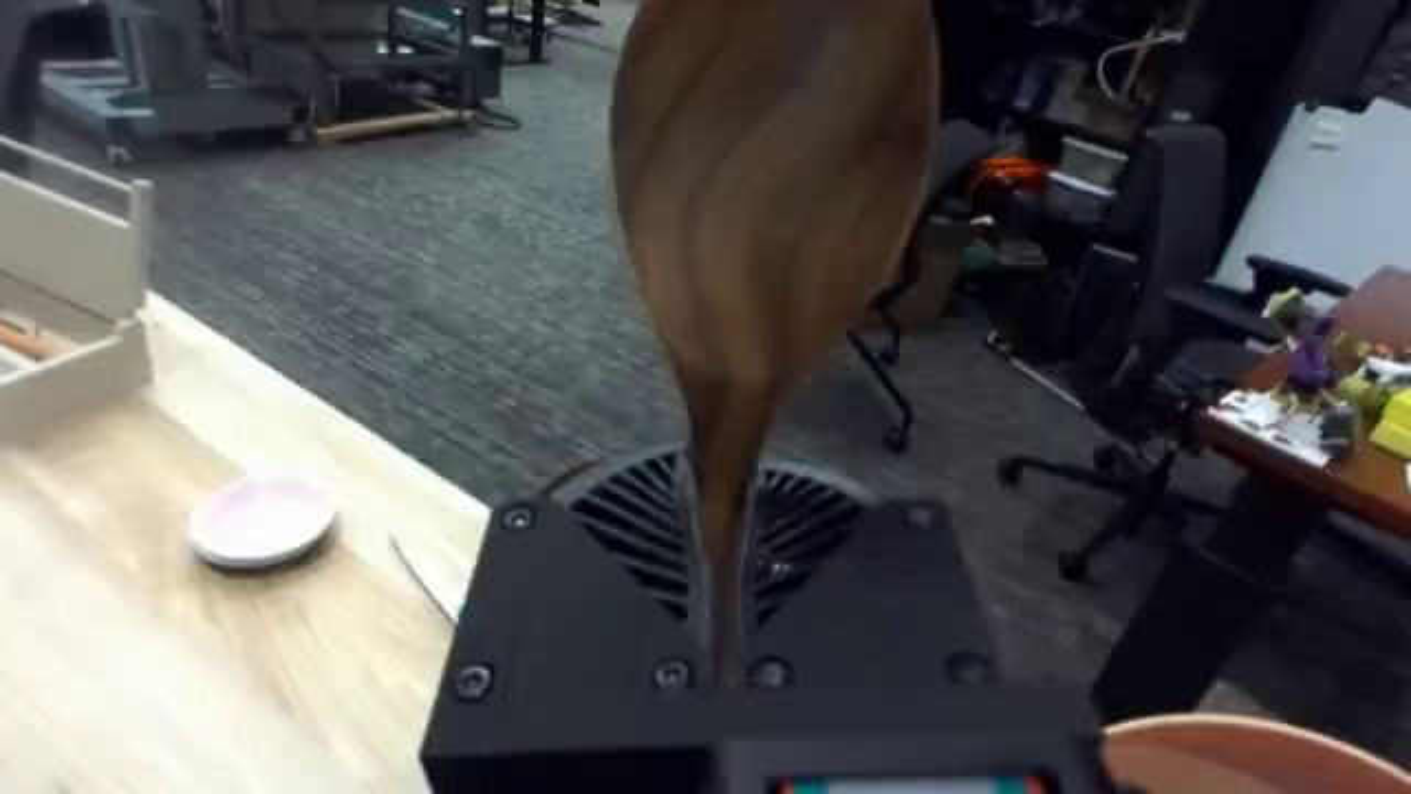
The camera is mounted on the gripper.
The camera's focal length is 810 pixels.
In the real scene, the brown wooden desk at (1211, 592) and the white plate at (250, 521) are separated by 137.4 centimeters, point to point.
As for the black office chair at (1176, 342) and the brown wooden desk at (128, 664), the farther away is the black office chair.
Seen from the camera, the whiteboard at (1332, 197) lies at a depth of 260.2 centimeters.
